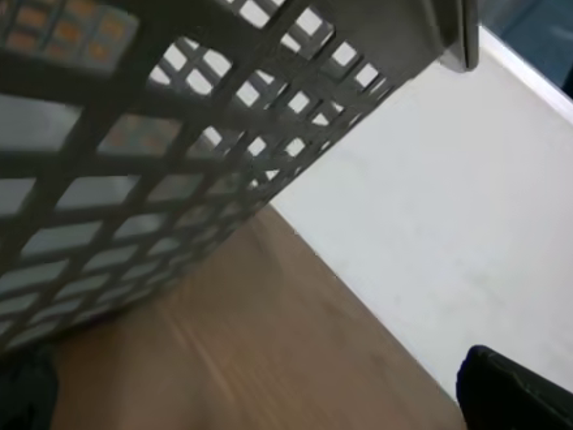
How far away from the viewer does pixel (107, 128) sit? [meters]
0.098
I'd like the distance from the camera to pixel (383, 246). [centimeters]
61.9
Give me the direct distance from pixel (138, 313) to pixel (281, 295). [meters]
0.202
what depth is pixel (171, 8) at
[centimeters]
8.0
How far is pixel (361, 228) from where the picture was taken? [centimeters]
62.7
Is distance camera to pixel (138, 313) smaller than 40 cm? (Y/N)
Y
